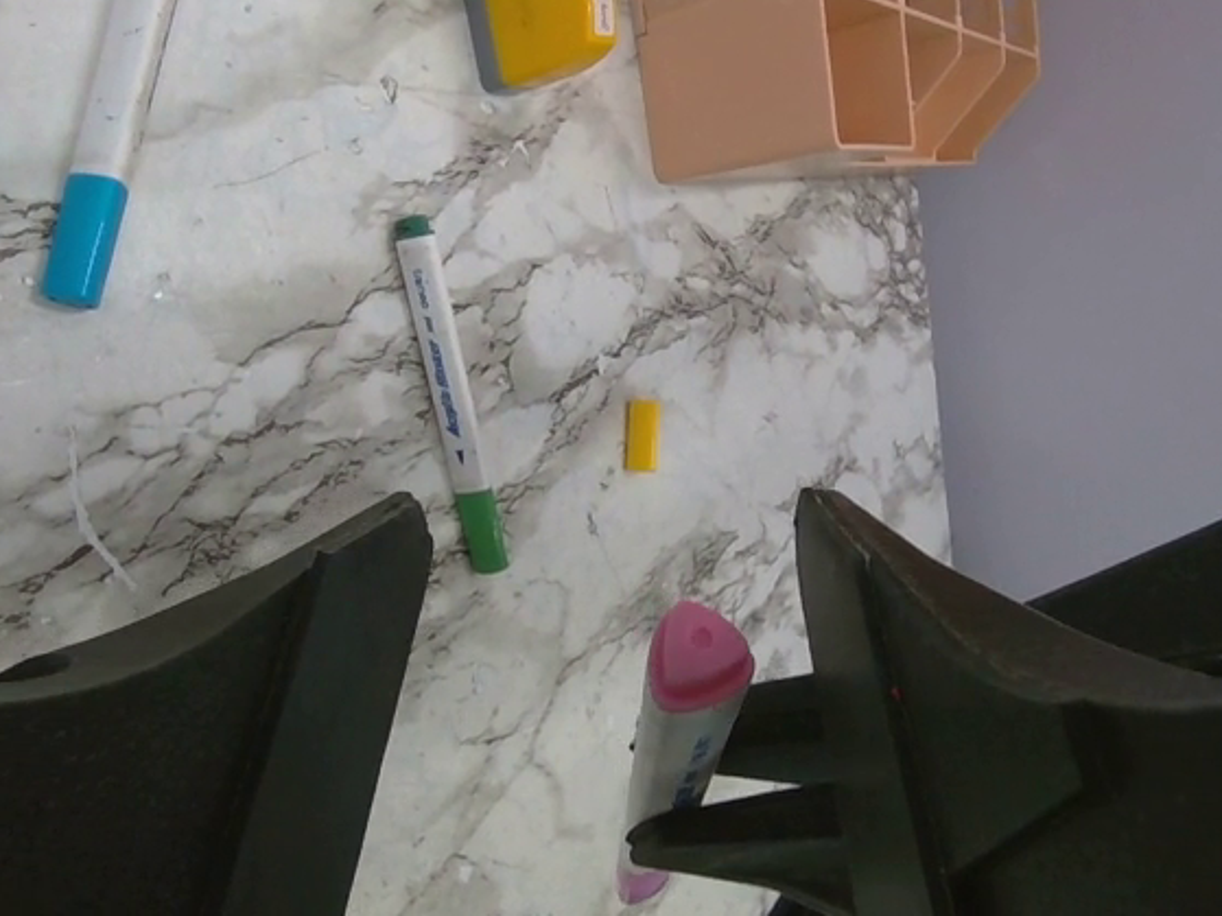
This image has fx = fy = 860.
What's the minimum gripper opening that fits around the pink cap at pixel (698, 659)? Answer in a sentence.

It's about 12 mm across.

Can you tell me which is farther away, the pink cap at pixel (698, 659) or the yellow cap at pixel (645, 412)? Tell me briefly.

Farther: the yellow cap

